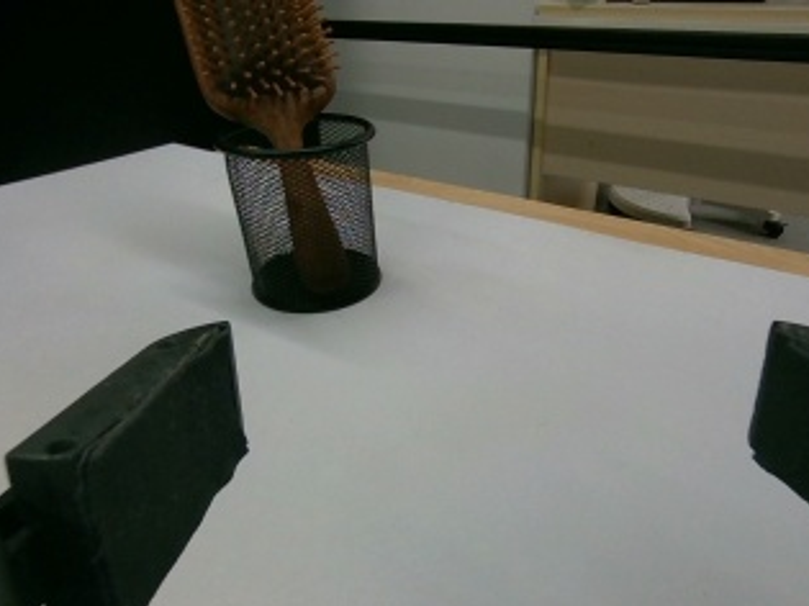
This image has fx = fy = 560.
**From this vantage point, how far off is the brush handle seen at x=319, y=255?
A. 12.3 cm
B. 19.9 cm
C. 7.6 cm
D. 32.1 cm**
D

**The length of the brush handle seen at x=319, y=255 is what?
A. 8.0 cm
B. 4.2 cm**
A

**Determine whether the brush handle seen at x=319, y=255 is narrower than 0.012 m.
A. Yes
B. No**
B

